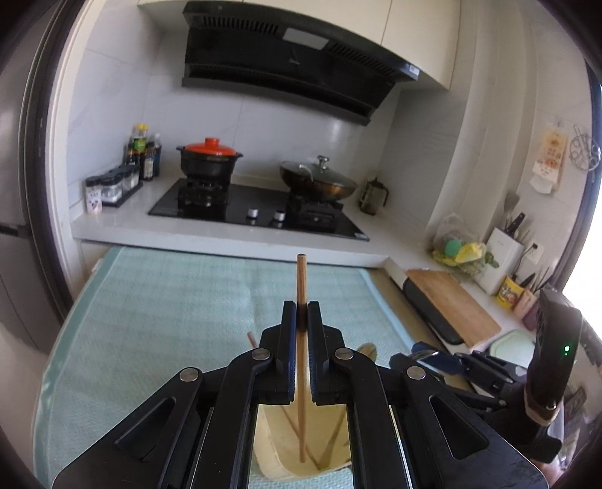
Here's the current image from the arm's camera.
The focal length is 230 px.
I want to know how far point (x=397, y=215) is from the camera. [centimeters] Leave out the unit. 102.4
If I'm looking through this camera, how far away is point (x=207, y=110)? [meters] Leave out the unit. 0.858
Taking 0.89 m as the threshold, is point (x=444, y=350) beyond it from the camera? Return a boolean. False
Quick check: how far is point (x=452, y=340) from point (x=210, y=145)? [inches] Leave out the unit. 36.6
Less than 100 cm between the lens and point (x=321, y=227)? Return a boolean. True
